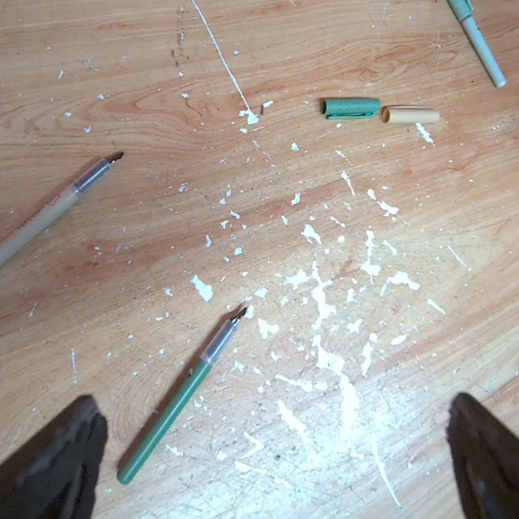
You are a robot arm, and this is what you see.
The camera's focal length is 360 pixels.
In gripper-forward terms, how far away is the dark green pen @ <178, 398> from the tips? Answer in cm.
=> 9.4cm
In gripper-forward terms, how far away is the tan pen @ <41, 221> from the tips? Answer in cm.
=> 14.8cm
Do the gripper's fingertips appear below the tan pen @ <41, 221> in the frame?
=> yes
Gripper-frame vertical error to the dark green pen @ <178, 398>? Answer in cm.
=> 12.1cm down
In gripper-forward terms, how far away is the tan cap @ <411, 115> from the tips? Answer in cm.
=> 28.2cm
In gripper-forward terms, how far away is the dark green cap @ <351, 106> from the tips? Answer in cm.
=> 26.7cm
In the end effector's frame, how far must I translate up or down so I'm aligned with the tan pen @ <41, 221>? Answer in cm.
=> 2.5cm down
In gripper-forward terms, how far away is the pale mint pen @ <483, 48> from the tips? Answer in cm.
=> 36.7cm
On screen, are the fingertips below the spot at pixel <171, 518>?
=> no
